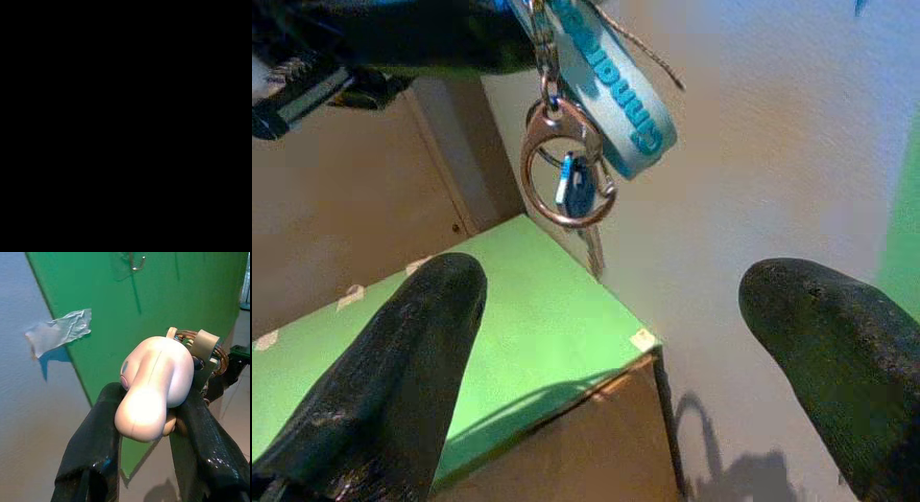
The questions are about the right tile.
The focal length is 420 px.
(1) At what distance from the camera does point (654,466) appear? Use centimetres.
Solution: 56.0 cm from the camera.
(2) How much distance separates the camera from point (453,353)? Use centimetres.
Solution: The camera is 8.0 cm from point (453,353).
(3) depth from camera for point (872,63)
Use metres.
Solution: Close to 0.163 m.
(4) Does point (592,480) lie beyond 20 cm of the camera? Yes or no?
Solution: yes
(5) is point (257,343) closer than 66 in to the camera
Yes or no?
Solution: yes
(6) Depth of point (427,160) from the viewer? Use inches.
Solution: About 39.3 in from the camera.
